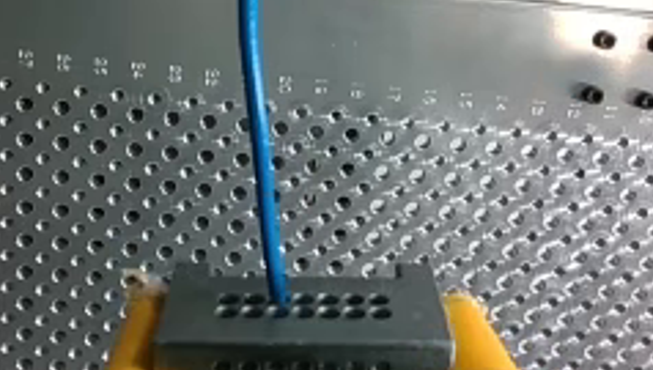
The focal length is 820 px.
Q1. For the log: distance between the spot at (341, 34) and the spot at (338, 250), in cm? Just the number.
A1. 12.5

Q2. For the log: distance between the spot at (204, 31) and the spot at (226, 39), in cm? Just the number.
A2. 1.2

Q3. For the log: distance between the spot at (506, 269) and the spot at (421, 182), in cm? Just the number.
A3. 7.5

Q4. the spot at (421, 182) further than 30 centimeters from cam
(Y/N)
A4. Y.

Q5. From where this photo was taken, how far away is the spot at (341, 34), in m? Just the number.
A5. 0.443

